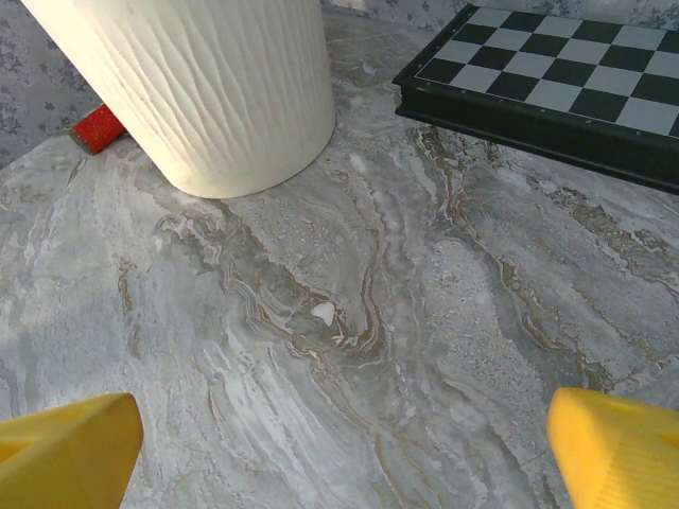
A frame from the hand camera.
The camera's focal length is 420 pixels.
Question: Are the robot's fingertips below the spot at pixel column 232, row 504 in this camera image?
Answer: No.

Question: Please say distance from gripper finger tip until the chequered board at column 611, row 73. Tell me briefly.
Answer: I estimate 44.7 cm.

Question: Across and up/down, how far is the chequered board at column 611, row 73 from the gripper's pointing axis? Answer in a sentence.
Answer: Move the gripper 26.0 cm to the right and 6.2 cm up.

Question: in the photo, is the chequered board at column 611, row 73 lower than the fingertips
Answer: No.

